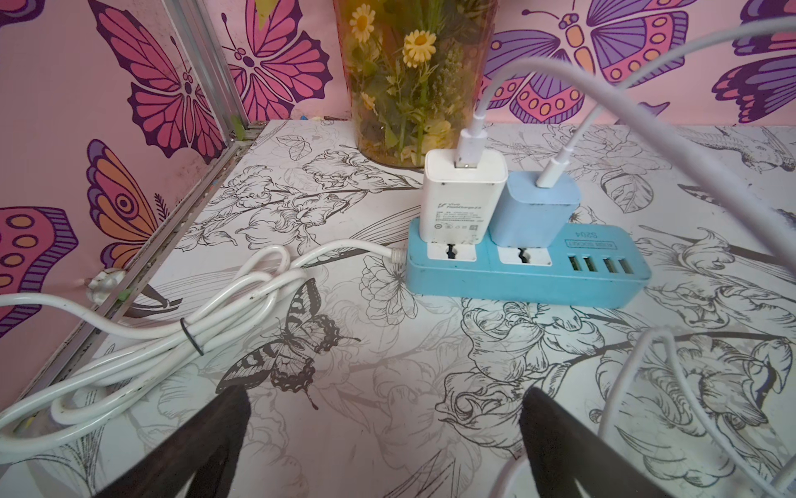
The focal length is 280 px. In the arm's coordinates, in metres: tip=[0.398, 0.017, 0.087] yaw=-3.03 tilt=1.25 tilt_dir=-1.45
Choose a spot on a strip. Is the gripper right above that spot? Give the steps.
Strip: pixel (517, 276)
Where the gripper would land: (389, 451)
Error right in the image ≈ 0.088 m
Error up in the image ≈ 0.087 m
Image right, in the arm's axes = (cos(yaw), sin(yaw)) = (cos(-3.03), sin(-3.03)) = (-0.994, -0.111)
Image up, in the arm's axes = (-sin(yaw), cos(yaw)) = (0.111, -0.994)
Move = error right × image right + error up × image up = 0.088 × (-0.994, -0.111) + 0.087 × (0.111, -0.994) = (-0.078, -0.096) m
Goal = tip + move = (0.398, 0.017) + (-0.078, -0.096) = (0.320, -0.079) m
Distance to move = √((-0.078)² + (-0.096)²) = 0.124 m
Lined up (within 0.02 m)? 0.124 ≥ 0.02, so no
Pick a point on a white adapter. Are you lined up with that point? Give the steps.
White adapter: pixel (456, 203)
Where the gripper would land: (389, 451)
Error right in the image ≈ 0.044 m
Error up in the image ≈ 0.107 m
Image right, in the arm's axes = (cos(yaw), sin(yaw)) = (cos(-3.03), sin(-3.03)) = (-0.994, -0.111)
Image up, in the arm's axes = (-sin(yaw), cos(yaw)) = (0.111, -0.994)
Move = error right × image right + error up × image up = 0.044 × (-0.994, -0.111) + 0.107 × (0.111, -0.994) = (-0.032, -0.111) m
Goal = tip + move = (0.398, 0.017) + (-0.032, -0.111) = (0.366, -0.094) m
Distance to move = √((-0.032)² + (-0.111)²) = 0.116 m
Lined up (within 0.02 m)? 0.116 ≥ 0.02, so no
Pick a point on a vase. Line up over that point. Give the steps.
Vase: pixel (413, 86)
Where the gripper would land: (389, 451)
Error right in the image ≈ 0.026 m
Error up in the image ≈ 0.244 m
Image right, in the arm's axes = (cos(yaw), sin(yaw)) = (cos(-3.03), sin(-3.03)) = (-0.994, -0.111)
Image up, in the arm's axes = (-sin(yaw), cos(yaw)) = (0.111, -0.994)
Move = error right × image right + error up × image up = 0.026 × (-0.994, -0.111) + 0.244 × (0.111, -0.994) = (0.001, -0.245) m
Goal = tip + move = (0.398, 0.017) + (0.001, -0.245) = (0.399, -0.228) m
Distance to move = √(0.001² + (-0.245)²) = 0.245 m
Already lined up (within 0.02 m)? 0.245 ≥ 0.02, so no
